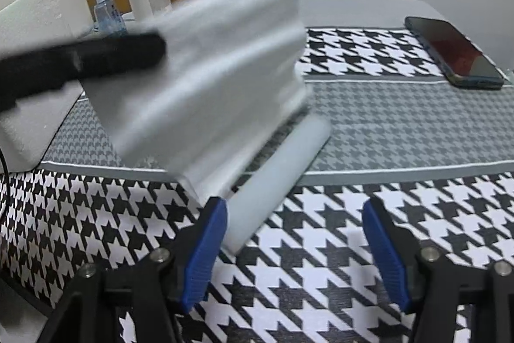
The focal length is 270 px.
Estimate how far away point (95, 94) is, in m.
0.09
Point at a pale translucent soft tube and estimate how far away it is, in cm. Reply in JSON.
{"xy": [265, 190], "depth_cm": 15.0}
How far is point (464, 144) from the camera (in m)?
0.18
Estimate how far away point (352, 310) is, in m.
0.11
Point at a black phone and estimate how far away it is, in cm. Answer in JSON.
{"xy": [461, 63], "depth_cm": 24.5}
